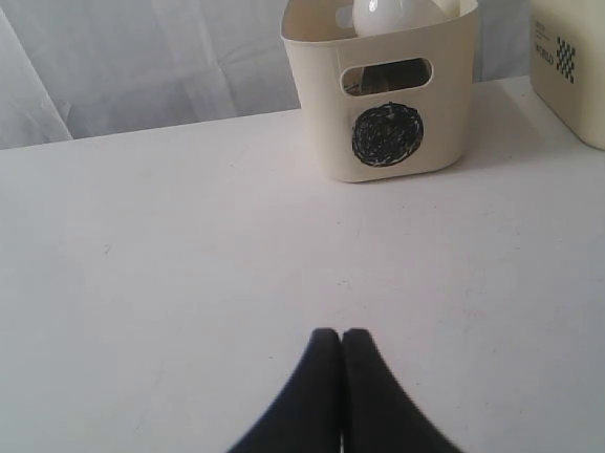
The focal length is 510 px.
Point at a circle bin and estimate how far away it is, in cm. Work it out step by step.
Location: (385, 99)
Opposite edges: (298, 91), (471, 91)
Apparent size = 471 − 298 = 173 px
True size ≈ 15.8 cm
Depth = focal length × true size / apparent size = 510 × 15.8 / 173 = 46.6 cm
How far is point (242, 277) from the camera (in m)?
0.418
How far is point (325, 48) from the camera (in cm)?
42.0
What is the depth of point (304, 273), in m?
0.411
